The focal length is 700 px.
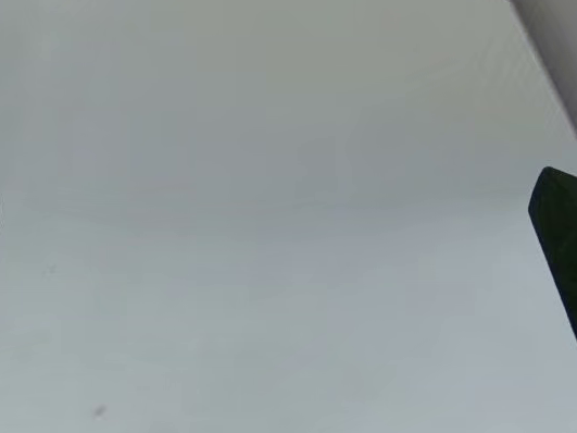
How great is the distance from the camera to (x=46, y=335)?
31.5cm

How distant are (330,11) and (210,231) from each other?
24.5cm

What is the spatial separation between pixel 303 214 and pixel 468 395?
127mm

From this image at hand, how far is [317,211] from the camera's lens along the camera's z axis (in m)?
0.40

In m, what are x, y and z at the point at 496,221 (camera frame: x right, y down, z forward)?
(0.121, 0.003, 0.435)

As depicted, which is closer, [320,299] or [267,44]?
[320,299]

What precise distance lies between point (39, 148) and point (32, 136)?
11mm

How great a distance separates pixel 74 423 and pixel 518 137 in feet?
1.13

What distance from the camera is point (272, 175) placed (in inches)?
16.39

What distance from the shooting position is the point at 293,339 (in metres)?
0.34

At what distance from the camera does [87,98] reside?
17.02 inches

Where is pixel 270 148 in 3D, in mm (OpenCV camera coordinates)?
(-13, -41, 432)

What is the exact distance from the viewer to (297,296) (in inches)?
14.19

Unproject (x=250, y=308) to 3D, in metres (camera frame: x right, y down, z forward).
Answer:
(-0.020, 0.046, 0.349)

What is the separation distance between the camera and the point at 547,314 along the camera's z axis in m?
0.39

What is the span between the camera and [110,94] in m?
0.44

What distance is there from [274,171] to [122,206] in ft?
0.31

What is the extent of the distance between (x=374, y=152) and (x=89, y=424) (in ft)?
0.80

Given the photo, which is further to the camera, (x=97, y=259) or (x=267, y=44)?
(x=267, y=44)

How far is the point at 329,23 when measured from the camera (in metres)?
0.53

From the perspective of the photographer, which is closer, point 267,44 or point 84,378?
point 84,378
